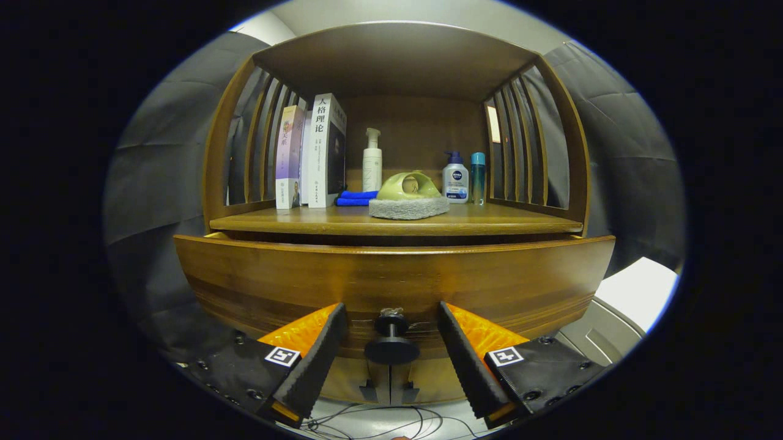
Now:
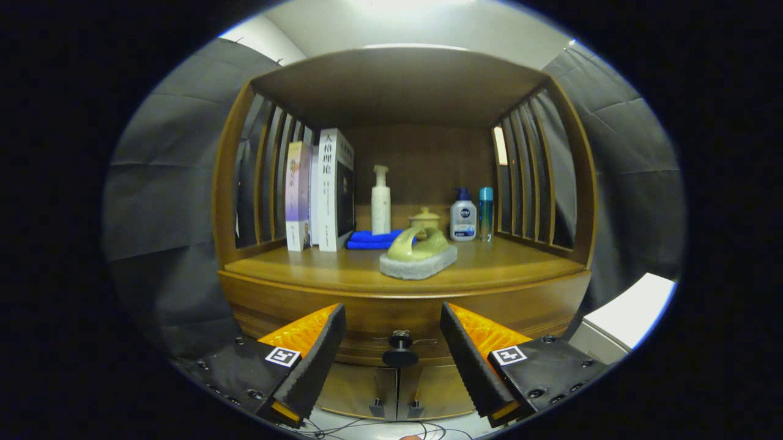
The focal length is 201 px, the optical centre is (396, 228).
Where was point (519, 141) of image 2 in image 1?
[510, 112]
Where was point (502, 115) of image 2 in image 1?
[494, 89]
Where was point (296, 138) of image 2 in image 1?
[290, 104]
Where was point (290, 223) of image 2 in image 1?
[280, 181]
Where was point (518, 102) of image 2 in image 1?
[509, 77]
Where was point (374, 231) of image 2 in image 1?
[365, 189]
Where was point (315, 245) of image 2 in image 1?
[305, 204]
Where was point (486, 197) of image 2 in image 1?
[478, 161]
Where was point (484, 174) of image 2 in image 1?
[477, 142]
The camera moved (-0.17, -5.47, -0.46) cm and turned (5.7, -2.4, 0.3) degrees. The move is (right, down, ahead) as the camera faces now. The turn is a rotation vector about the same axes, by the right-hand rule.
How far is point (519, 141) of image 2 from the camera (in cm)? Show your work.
Same point in image 1: (510, 112)
Lens distortion: too large to triangulate
Depth ≈ 35.2 cm
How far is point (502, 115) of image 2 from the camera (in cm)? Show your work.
Same point in image 1: (494, 89)
Lens distortion: too large to triangulate
Depth ≈ 38.6 cm
